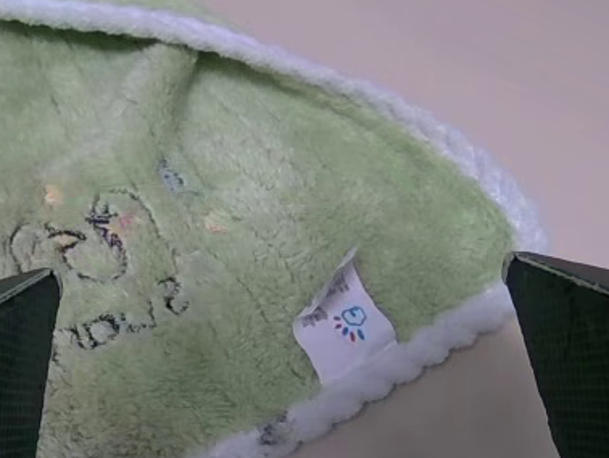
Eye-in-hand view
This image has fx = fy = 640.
Estimate the distance between the camera and the spot at pixel (97, 283). Answer in a sentence. -> From where the picture was taken, the spot at pixel (97, 283) is about 15.0 cm away.
Q: distance between the spot at pixel (284, 121) and the spot at pixel (97, 283)? Answer in a sentence. -> The distance from the spot at pixel (284, 121) to the spot at pixel (97, 283) is 8.3 cm.
Of the spot at pixel (361, 113) and the white tag located at (343, 328), which has the smaller depth? Answer in a sentence. -> Weighing the spot at pixel (361, 113) against the white tag located at (343, 328) for camera distance, the nearer is the white tag located at (343, 328).
Does the camera see the spot at pixel (173, 373) from a shorter distance than the spot at pixel (70, 116)? -> yes
Is it the case that the spot at pixel (374, 441) lies farther from the camera than the spot at pixel (284, 121)? -> no
Distance of the spot at pixel (55, 58) from camera < 32 cm? -> yes
